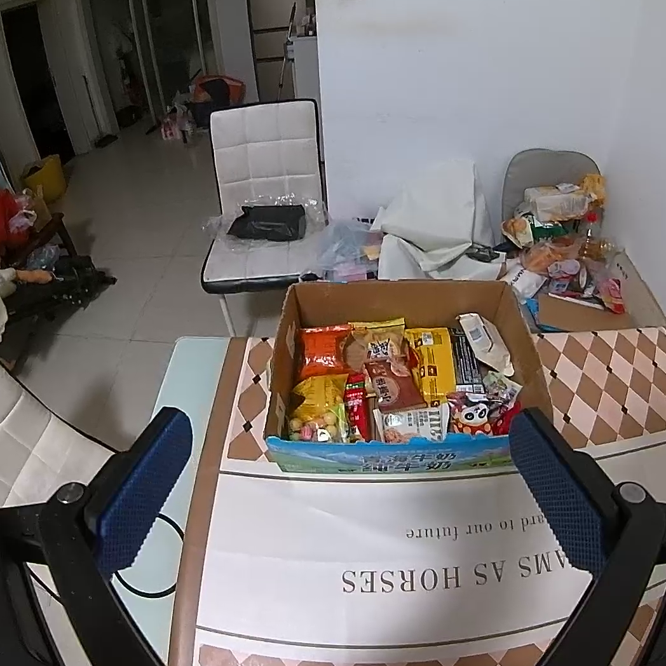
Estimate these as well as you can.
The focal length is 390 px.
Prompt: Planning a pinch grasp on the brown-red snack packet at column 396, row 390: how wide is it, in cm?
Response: 5cm

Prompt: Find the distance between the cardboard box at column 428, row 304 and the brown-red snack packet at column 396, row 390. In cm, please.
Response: 15cm

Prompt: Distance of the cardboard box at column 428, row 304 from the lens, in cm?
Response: 58cm

